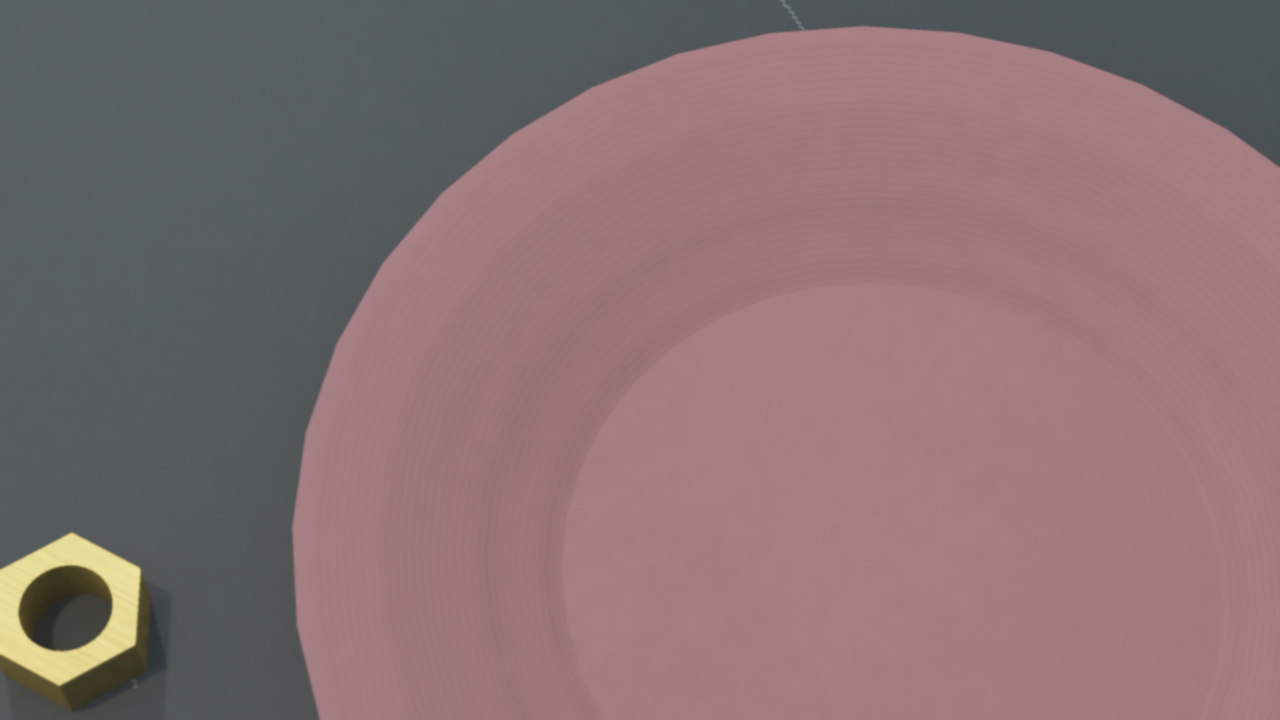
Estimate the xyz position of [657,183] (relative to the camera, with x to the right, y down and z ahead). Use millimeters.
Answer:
(3, -26, 361)

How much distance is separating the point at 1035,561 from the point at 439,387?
0.09 meters

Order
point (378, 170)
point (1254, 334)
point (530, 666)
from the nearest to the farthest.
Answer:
point (530, 666), point (1254, 334), point (378, 170)

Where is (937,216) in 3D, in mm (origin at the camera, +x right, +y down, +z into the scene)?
(44, -21, 365)

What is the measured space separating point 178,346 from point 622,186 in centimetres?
7.0

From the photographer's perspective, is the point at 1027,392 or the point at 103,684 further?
the point at 1027,392

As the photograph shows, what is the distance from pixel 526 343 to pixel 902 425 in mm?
56

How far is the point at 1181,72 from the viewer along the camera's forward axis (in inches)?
15.33

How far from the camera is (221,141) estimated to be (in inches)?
14.89

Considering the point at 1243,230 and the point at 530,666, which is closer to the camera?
the point at 530,666

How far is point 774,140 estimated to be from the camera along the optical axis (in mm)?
364

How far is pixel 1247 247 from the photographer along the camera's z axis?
356mm

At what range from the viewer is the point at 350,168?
376 mm

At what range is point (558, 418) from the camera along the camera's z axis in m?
0.35

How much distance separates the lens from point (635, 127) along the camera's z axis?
36.1cm

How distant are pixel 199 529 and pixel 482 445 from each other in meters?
0.04

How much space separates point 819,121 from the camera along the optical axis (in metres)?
0.36
